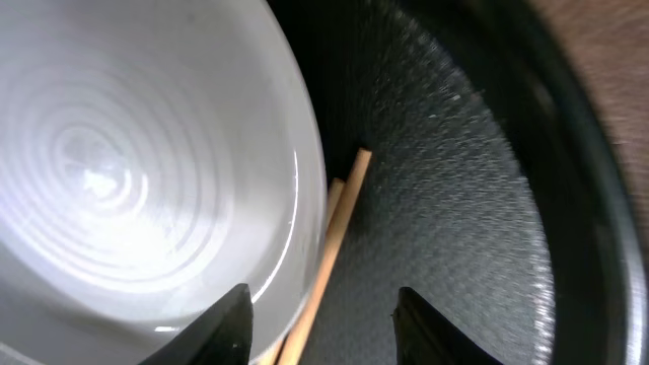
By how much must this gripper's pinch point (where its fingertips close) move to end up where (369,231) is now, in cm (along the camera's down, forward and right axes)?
(-1.7, 2.0, 1.7)

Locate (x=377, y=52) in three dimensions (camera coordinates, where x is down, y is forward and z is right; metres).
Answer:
(-0.037, 0.095, 0.016)

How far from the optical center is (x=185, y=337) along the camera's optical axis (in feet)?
0.209

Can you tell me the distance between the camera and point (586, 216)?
8.8cm

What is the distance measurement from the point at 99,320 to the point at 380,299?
134mm

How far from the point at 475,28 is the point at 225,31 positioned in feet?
0.233

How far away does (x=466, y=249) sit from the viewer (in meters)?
0.111

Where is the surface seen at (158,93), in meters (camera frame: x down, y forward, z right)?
(-0.030, 0.113, -0.056)

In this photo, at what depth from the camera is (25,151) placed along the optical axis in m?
0.132

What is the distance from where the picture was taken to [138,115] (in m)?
0.117

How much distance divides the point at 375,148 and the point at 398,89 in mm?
19

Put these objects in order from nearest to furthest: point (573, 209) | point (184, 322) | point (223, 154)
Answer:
point (573, 209) → point (223, 154) → point (184, 322)

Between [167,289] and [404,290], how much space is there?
10.5 cm

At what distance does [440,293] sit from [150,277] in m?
0.119

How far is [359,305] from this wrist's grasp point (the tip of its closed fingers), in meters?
0.037

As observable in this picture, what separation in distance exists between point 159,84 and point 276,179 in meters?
0.051

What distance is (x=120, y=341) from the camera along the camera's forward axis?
154 millimetres

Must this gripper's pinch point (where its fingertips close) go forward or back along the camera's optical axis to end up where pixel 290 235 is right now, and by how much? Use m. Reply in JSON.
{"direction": "forward", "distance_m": 0.025}

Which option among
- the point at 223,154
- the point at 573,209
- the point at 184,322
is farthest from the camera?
the point at 184,322

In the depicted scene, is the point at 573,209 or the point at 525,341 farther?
the point at 525,341

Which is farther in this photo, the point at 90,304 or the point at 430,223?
the point at 90,304

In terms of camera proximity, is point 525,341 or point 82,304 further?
point 82,304

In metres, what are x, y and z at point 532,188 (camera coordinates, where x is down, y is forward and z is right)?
(0.002, 0.097, 0.063)

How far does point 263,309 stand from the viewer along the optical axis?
12.9cm

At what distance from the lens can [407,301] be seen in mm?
82

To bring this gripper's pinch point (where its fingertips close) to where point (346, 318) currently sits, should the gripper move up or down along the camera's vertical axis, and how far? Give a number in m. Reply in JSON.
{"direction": "down", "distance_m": 0.019}

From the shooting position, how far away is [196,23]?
4.02 inches
